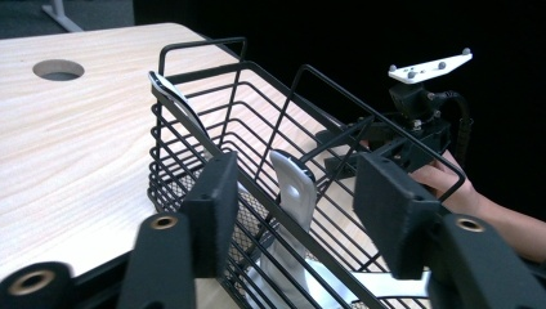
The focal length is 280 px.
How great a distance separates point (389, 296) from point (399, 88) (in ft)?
0.678

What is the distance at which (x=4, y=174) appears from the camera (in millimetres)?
224

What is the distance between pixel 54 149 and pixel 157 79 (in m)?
0.183

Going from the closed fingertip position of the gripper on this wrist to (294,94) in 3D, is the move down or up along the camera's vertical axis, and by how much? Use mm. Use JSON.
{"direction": "up", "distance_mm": 49}

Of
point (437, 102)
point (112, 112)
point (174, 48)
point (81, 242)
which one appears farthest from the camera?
point (112, 112)

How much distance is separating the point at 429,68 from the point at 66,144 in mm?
358

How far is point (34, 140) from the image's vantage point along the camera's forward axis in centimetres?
25.4

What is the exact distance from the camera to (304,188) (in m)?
0.094

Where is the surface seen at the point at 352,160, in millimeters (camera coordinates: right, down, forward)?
(78, 5, 275)

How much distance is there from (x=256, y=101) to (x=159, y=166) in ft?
0.756

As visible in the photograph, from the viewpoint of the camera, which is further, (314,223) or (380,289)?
(314,223)

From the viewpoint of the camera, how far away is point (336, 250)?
263 millimetres

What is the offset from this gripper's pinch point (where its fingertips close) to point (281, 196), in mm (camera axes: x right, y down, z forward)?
(-6, 9, -2)

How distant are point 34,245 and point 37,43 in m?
0.300

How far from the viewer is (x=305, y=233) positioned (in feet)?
0.364

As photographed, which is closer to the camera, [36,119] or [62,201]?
[62,201]

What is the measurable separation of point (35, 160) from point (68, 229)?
0.266 ft

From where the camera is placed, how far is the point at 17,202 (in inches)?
8.32

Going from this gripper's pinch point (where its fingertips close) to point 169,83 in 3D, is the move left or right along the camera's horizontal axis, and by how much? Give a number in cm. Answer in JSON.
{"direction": "left", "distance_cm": 6.6}

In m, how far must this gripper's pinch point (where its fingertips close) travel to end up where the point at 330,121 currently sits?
0.082

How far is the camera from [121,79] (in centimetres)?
35.5

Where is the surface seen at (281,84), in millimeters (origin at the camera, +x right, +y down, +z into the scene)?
(6, -49, 193)

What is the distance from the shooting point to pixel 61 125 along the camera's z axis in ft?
0.903

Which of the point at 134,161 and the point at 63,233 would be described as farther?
the point at 134,161

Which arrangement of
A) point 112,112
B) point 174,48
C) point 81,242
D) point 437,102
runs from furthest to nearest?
point 112,112 → point 437,102 → point 81,242 → point 174,48

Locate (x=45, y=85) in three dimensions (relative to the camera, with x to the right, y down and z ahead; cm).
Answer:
(-25.3, -7.7, 30.8)

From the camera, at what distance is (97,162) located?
257mm
